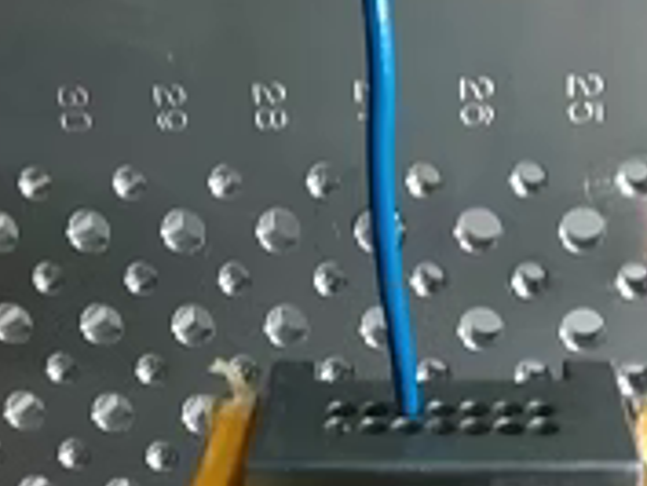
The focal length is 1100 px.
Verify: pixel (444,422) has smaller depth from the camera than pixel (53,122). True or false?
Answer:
true
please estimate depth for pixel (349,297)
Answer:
22.1 cm or so.
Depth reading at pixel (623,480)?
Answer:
Roughly 10.8 cm.
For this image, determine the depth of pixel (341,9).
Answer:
Roughly 20.6 cm from the viewpoint.
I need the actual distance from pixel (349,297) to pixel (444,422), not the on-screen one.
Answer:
Estimated: 10.6 cm.
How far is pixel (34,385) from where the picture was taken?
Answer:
It's about 24.3 cm away.
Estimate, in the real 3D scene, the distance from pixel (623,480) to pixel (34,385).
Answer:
Roughly 16.4 cm.
